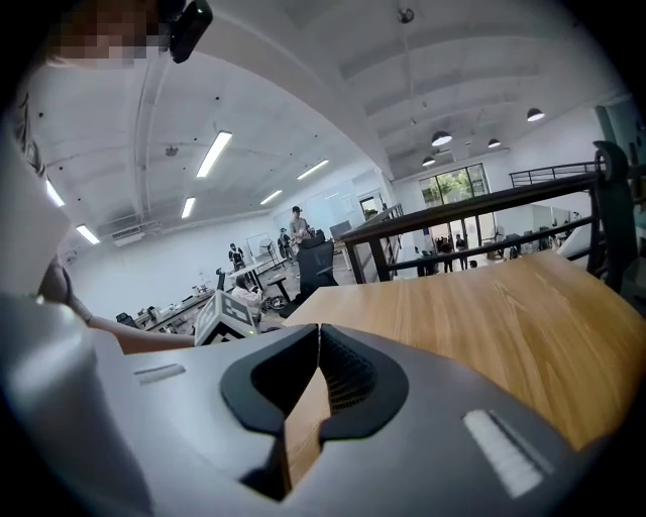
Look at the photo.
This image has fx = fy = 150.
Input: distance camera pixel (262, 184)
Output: Looks like 5.97 m.
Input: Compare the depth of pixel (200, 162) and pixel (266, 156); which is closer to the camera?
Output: Pretty sure it's pixel (200, 162).
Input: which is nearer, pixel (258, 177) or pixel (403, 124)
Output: I'd say pixel (403, 124).
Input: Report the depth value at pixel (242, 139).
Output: The depth is 3.03 m.
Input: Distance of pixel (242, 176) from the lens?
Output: Estimated at 4.71 m.
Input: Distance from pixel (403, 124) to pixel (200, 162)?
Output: I get 6.29 m.
